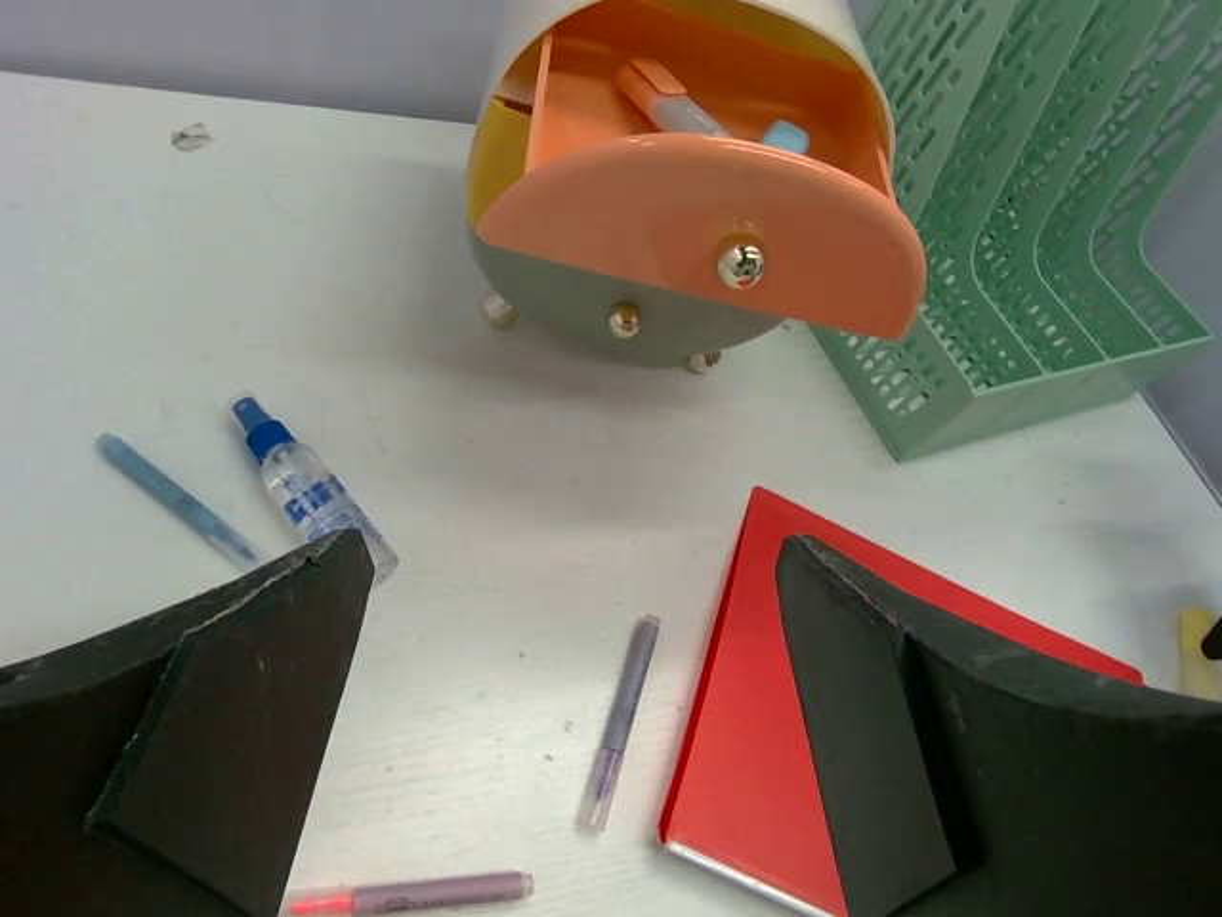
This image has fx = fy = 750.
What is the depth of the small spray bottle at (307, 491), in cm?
38.1
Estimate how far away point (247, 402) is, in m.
0.416
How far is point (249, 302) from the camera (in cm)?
47.4
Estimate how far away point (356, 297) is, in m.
0.502
